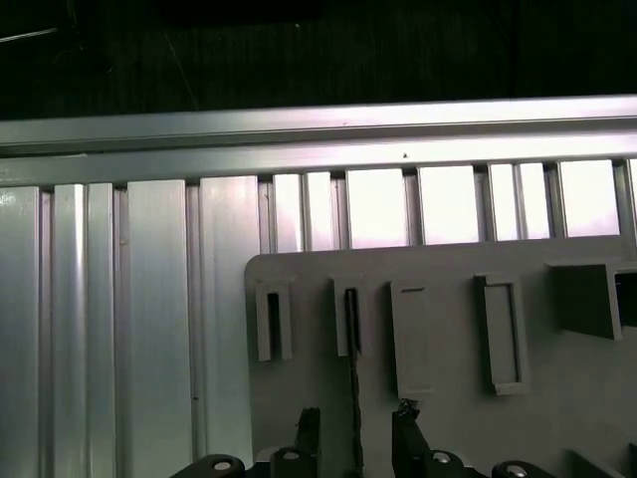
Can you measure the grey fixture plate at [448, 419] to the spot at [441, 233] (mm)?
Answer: 97 mm.
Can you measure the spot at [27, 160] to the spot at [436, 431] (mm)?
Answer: 258 mm.
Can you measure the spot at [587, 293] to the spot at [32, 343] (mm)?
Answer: 276 mm.
